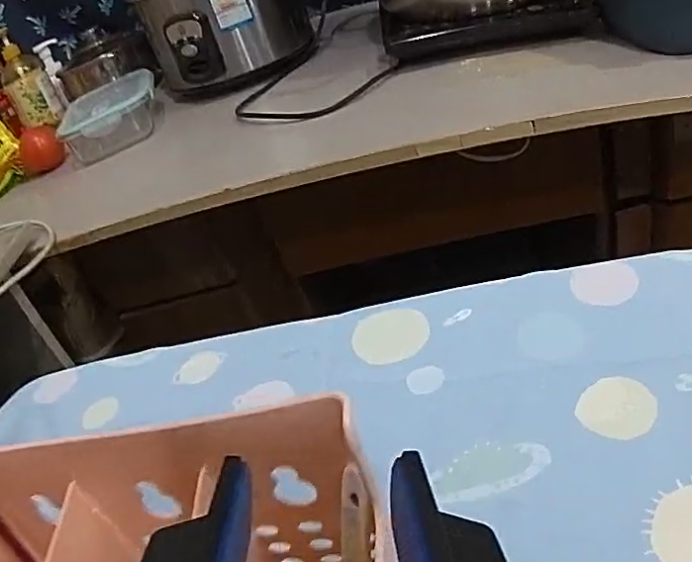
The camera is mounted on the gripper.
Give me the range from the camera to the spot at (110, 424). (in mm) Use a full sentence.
The distance from the camera to the spot at (110, 424) is 431 millimetres.

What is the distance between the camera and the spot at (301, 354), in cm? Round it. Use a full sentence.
The depth of the spot at (301, 354) is 43 centimetres.

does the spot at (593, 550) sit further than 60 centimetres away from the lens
No

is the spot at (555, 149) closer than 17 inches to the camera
No

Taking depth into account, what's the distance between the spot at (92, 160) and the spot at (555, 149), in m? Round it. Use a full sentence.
A string stretched from the spot at (92, 160) to the spot at (555, 149) would measure 0.62 metres.

